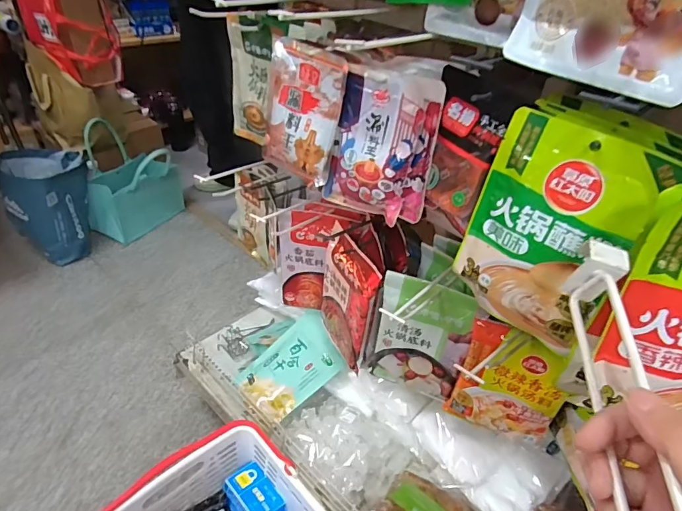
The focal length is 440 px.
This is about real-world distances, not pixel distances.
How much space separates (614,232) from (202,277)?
123.9 centimetres

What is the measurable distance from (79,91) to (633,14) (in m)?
1.467

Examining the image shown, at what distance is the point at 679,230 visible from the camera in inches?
12.31

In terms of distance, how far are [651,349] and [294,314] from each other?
2.610 ft

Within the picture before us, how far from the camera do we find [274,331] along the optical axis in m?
0.988

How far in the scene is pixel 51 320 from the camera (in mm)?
1238

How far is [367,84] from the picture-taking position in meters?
0.489

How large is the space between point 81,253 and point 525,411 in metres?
1.392

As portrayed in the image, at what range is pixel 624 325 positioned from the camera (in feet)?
0.875

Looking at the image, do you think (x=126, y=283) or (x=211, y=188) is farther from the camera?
(x=211, y=188)

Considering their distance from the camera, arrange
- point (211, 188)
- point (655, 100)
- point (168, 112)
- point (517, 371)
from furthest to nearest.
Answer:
point (168, 112) > point (211, 188) > point (517, 371) > point (655, 100)

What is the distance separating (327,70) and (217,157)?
4.038ft

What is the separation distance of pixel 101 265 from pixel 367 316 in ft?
3.664

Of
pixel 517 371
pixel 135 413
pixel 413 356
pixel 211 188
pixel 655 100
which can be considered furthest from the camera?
pixel 211 188

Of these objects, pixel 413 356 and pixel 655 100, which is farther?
pixel 413 356

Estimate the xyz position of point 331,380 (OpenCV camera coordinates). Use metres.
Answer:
(-0.020, 0.258, 0.897)

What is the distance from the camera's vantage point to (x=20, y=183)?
48.22 inches

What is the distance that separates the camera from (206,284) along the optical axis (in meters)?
1.391

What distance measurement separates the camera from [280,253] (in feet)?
2.745

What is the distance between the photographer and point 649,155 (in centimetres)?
36.1

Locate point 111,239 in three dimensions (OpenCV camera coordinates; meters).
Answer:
(-0.795, -0.056, 1.509)

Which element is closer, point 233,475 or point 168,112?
point 233,475

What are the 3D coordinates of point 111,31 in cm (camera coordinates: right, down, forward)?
(-64.4, -63.0, 122.6)
